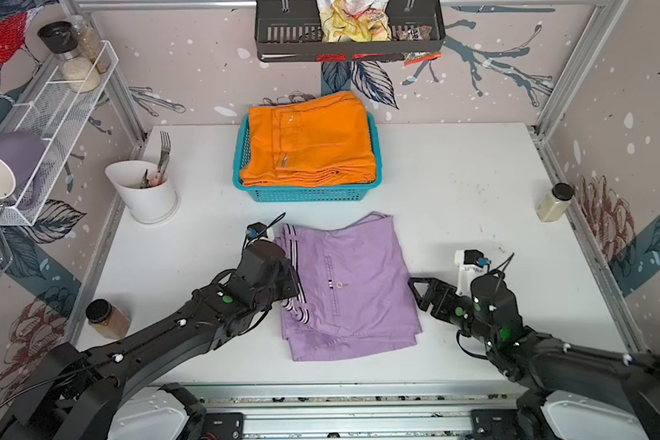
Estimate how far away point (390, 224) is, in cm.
100.2
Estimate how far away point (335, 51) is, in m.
0.92
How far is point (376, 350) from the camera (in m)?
0.84
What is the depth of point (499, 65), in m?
1.15
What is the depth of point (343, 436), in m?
0.76
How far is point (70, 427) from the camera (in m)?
0.41
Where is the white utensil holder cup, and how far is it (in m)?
(147, 191), 0.960 m
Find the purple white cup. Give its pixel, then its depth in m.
(0, 168), 0.617 m
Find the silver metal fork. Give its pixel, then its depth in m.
(163, 159), 1.032 m
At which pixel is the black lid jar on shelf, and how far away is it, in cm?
(63, 37), 79.2 cm
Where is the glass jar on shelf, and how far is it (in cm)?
(88, 38), 86.5 cm
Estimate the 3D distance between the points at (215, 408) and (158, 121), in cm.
79.4
